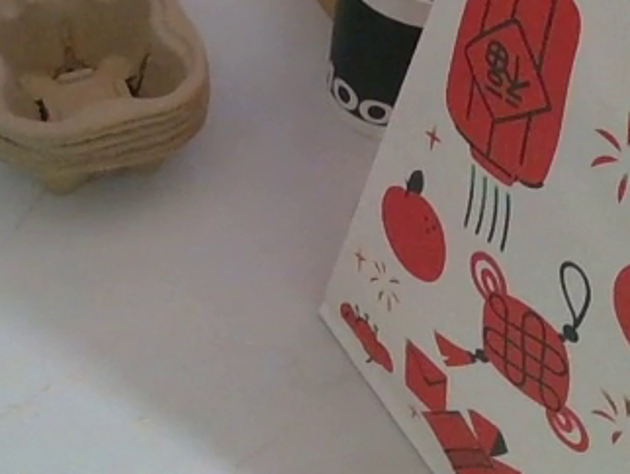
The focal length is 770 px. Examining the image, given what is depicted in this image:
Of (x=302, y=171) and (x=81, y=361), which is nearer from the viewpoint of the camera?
(x=81, y=361)

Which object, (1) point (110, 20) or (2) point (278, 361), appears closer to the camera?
(2) point (278, 361)

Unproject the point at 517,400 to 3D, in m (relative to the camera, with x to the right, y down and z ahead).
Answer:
(0.066, 0.053, 0.249)

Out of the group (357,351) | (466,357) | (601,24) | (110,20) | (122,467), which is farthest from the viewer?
(110,20)

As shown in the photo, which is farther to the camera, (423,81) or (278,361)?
(278,361)

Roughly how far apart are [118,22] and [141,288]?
136 millimetres

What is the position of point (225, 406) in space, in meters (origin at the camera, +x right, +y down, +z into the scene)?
(-0.038, 0.073, 0.338)

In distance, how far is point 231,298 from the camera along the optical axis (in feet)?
1.209

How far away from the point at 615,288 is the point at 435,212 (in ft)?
0.238

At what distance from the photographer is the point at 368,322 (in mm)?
324

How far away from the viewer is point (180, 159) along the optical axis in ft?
1.346

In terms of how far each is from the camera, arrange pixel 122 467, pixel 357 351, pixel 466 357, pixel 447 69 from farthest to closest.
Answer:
pixel 357 351, pixel 122 467, pixel 466 357, pixel 447 69

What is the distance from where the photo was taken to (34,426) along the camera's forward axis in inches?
12.62

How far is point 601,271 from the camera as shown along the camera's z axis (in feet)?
0.634

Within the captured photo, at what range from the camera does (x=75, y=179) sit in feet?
1.214

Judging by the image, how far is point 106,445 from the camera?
0.321m

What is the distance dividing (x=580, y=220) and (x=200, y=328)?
0.207 meters

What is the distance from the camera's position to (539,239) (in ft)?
0.689

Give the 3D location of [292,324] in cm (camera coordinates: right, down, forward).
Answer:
(-1.0, 4.1, 36.6)

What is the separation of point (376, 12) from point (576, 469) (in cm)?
22.7

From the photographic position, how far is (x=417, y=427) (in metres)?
0.325

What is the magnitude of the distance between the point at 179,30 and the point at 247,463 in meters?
0.201

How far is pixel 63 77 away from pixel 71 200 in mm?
63
